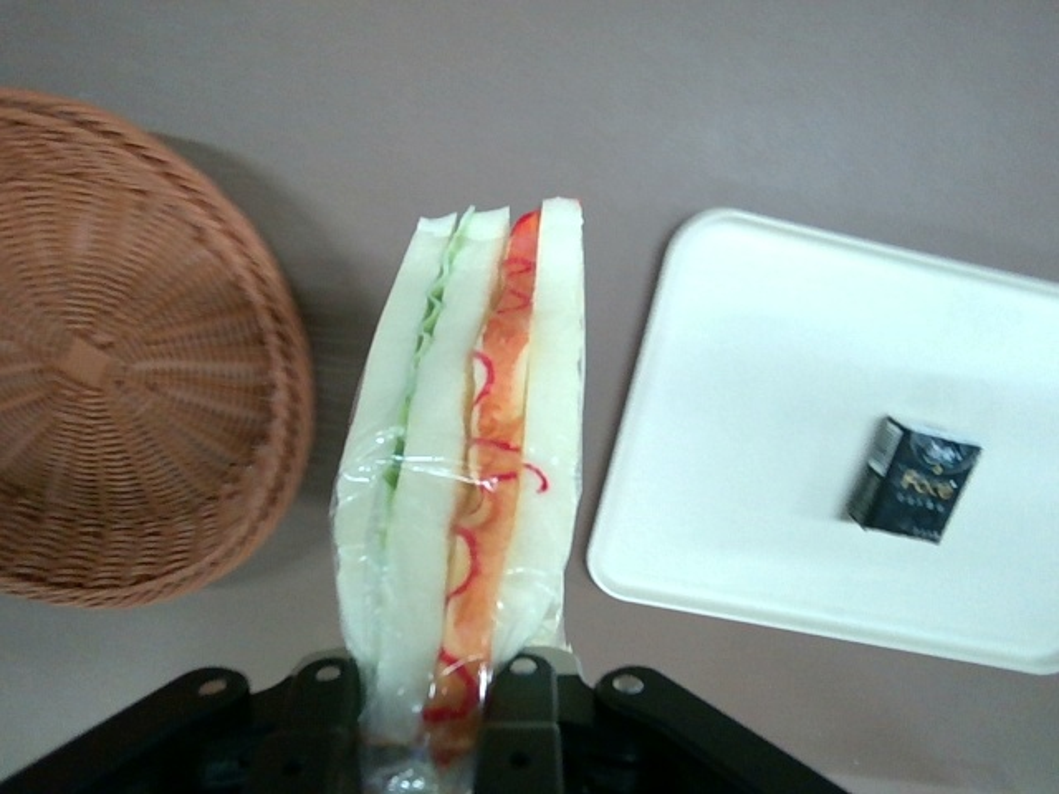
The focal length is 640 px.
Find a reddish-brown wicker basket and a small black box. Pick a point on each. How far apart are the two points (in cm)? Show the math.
Reddish-brown wicker basket: at (133, 346), depth ≈ 38.4 cm
Small black box: at (915, 480), depth ≈ 39.9 cm
Offset across the image ≈ 48.8 cm
Depth offset = 39.9 − 38.4 = 1.5 cm
Distance = √(offset across the image² + depth offset²) = √(48.8² + 1.5²) = 48.8 cm
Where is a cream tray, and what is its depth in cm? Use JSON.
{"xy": [778, 430], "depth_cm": 42.0}
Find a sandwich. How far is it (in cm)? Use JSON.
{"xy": [467, 480], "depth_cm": 13.1}
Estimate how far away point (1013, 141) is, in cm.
37.0
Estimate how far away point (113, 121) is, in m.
0.311
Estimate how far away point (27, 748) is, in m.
0.493
